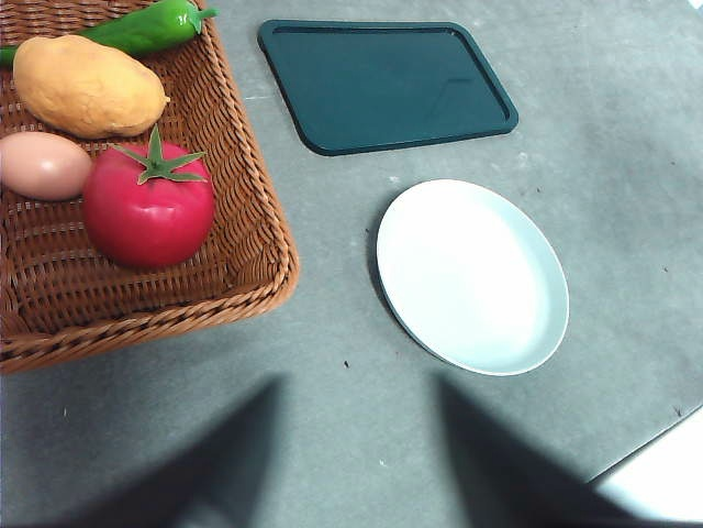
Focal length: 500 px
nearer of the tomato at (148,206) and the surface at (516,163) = tomato at (148,206)
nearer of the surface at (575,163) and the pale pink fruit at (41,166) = pale pink fruit at (41,166)
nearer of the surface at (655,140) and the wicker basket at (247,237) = wicker basket at (247,237)
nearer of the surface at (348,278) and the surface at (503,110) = surface at (348,278)
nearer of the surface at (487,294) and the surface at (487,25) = surface at (487,294)
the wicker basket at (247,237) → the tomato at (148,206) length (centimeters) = 7.5
